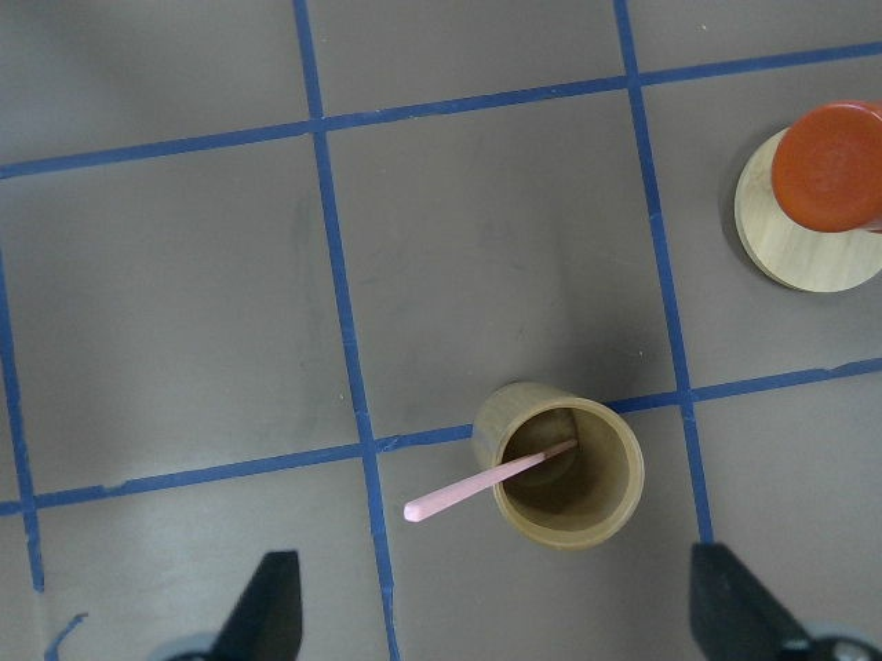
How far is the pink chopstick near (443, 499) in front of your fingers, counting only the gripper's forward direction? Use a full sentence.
The forward offset of the pink chopstick near (443, 499) from the gripper's fingertips along the tool axis is 11.1 cm.
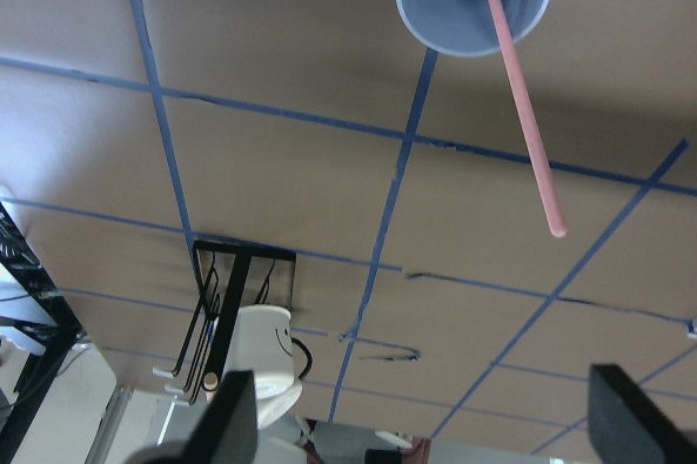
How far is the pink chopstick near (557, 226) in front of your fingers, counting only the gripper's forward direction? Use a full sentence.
The forward offset of the pink chopstick near (557, 226) from the gripper's fingertips along the tool axis is 8.9 cm.
